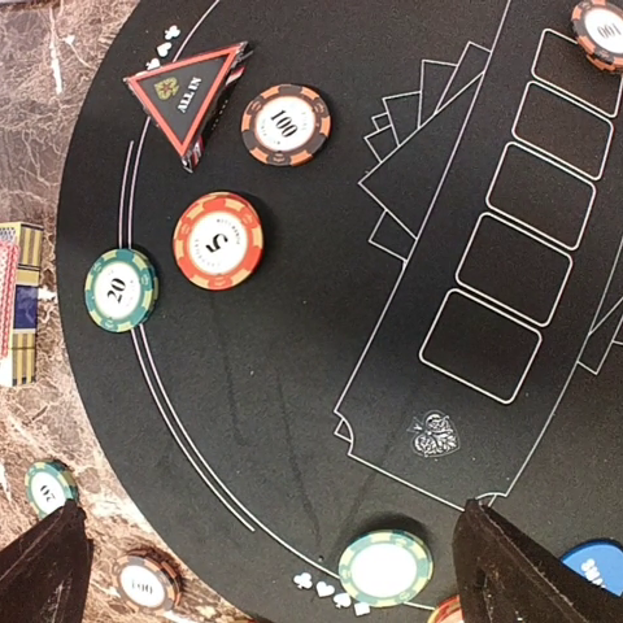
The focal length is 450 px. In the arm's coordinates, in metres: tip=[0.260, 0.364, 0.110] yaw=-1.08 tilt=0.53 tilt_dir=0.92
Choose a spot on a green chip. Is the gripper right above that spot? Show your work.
Green chip: at (384, 567)
Going straight down, the gripper lands at: (325, 440)
Gap right in the image ≈ 0.029 m
Gap up in the image ≈ -0.056 m
Image right, in the arm's axes = (cos(yaw), sin(yaw)) = (cos(-1.08), sin(-1.08)) = (0.471, -0.882)
Image up, in the arm's axes = (-sin(yaw), cos(yaw)) = (0.882, 0.471)
Move = gap right × image right + gap up × image up = 0.029 × (0.471, -0.882) + (-0.056) × (0.882, 0.471) = (-0.036, -0.052) m
New position = tip + move = (0.260, 0.364) + (-0.036, -0.052) = (0.224, 0.312) m
Distance to move = √((-0.036)² + (-0.052)²) = 0.063 m
Lined up (within 0.02 m)? 0.063 ≥ 0.02, so no
